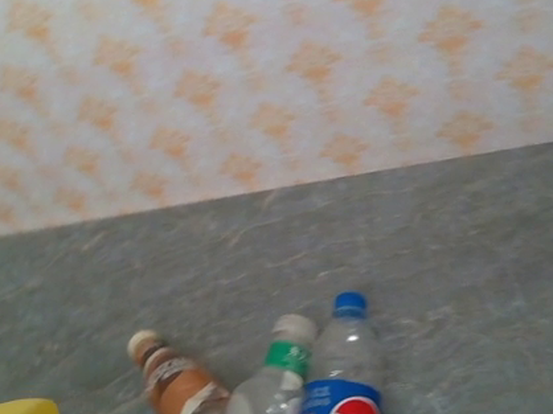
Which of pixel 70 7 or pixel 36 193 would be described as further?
pixel 36 193

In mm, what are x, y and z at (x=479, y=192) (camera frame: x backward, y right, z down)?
(-558, 225, -16)

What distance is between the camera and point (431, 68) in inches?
21.16

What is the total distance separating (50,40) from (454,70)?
0.443 metres

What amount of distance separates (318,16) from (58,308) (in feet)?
1.595

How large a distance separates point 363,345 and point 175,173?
39.0 centimetres

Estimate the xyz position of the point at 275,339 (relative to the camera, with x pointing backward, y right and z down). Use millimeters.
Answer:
(-471, 0, 122)

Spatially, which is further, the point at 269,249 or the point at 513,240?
the point at 269,249

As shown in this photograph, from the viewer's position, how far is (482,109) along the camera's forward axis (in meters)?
0.559

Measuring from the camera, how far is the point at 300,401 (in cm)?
42.2

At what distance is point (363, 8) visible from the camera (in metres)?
0.507

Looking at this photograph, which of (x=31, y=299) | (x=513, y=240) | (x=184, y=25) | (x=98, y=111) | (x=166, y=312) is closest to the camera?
(x=513, y=240)

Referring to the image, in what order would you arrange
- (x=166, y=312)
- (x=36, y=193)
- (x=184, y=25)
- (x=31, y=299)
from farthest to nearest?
(x=36, y=193), (x=31, y=299), (x=166, y=312), (x=184, y=25)

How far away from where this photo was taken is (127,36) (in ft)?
1.896

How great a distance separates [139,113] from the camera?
653 millimetres

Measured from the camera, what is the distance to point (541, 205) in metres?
0.515

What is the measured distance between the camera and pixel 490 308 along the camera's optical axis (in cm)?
45.9

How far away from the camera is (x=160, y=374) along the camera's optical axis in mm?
475

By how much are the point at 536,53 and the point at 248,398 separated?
1.414 feet

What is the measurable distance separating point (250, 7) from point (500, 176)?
0.323 meters

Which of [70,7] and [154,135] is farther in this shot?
[154,135]

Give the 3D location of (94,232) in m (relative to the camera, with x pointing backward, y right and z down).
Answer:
(-0.777, -0.265, 0.038)

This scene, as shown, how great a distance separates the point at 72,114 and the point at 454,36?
1.528 feet
